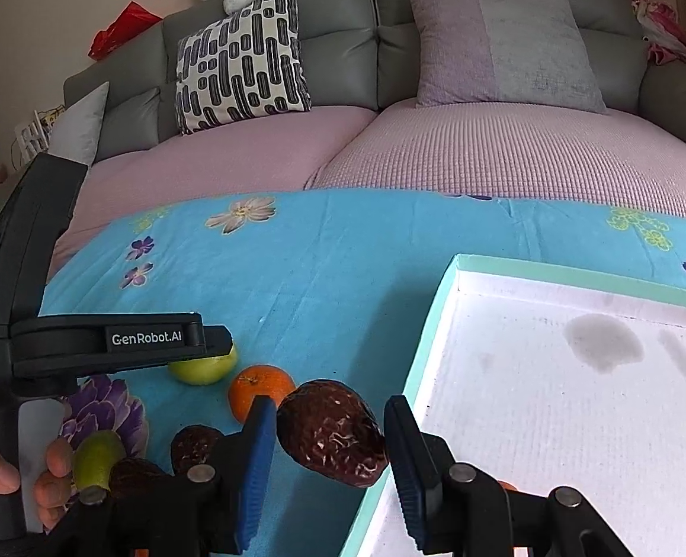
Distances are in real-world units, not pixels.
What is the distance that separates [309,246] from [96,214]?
0.63 metres

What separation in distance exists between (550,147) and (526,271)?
32.2 centimetres

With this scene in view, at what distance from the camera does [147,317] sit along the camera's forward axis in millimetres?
130

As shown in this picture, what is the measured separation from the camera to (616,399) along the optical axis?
0.516 ft

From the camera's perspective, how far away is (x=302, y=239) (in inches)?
13.48

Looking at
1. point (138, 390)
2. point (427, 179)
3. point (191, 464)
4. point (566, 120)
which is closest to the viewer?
point (191, 464)

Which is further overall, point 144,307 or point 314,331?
point 144,307

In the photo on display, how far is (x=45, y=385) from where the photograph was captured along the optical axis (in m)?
0.09

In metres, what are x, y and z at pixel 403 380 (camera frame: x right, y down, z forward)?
(0.036, 0.060, 0.206)

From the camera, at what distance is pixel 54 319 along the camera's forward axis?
0.313ft

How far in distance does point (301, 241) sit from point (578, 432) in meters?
0.28

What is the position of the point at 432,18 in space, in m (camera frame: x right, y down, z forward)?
(0.208, -0.597, 0.653)

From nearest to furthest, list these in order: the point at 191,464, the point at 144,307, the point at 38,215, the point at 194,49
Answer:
the point at 38,215, the point at 191,464, the point at 144,307, the point at 194,49

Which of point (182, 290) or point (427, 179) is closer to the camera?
point (182, 290)

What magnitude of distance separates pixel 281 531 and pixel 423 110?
0.70m

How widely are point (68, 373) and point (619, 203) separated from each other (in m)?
0.50

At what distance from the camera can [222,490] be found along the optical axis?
7.1 centimetres

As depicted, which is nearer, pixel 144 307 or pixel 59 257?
pixel 144 307

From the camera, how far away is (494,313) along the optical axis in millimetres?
228

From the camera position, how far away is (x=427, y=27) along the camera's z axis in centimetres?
66.8

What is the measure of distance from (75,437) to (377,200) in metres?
0.35

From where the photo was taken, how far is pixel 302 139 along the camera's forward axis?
2.149 feet

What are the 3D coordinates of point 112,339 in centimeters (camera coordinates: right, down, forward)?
(-8.5, 2.1, 11.3)
